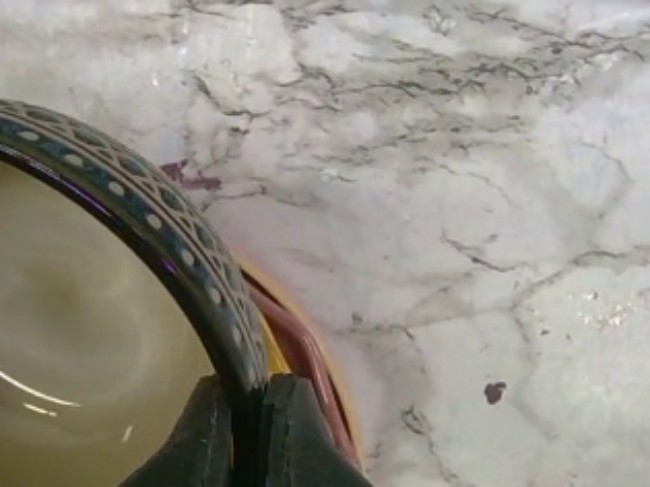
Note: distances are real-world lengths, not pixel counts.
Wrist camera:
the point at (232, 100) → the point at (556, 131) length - 12.1 cm
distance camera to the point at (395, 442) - 32.3 cm
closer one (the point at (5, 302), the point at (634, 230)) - the point at (5, 302)
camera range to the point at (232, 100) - 31.0 cm
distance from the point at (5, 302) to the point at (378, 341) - 16.9 cm
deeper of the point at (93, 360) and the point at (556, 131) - the point at (556, 131)
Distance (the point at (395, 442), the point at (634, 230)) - 12.3 cm
